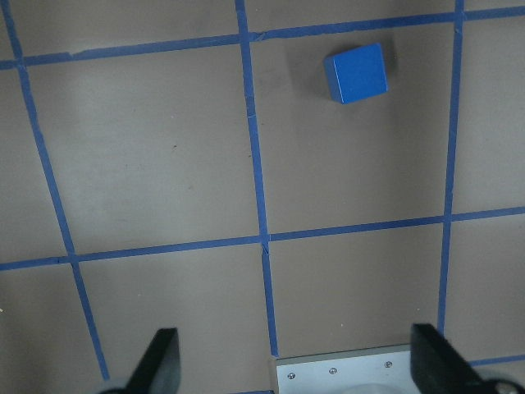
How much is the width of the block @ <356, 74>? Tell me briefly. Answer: Around 5.9cm, I'd say.
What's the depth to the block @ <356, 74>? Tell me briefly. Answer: It's roughly 38.6cm from the lens.
